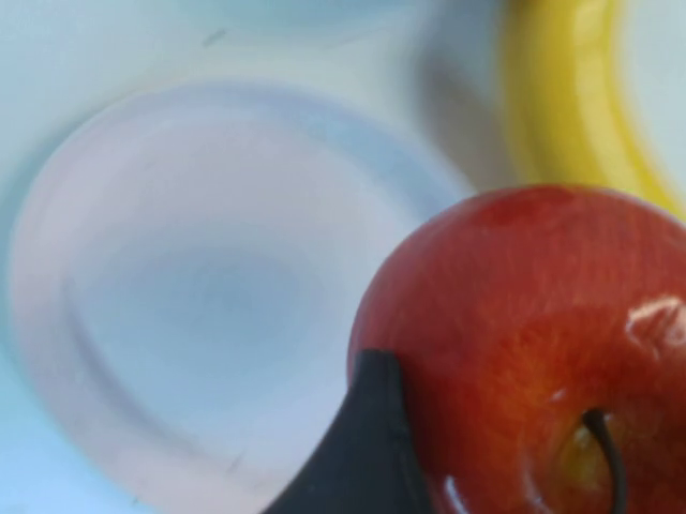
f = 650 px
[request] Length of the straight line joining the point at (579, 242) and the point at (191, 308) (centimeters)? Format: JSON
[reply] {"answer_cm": 18.4}
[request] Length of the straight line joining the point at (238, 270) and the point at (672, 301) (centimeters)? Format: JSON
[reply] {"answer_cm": 17.7}
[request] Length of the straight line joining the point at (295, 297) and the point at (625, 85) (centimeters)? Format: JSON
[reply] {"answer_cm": 13.8}
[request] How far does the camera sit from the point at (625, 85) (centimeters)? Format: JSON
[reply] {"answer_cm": 21.8}
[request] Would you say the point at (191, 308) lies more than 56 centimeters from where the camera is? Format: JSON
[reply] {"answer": false}
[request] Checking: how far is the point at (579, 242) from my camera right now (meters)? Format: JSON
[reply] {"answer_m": 0.101}
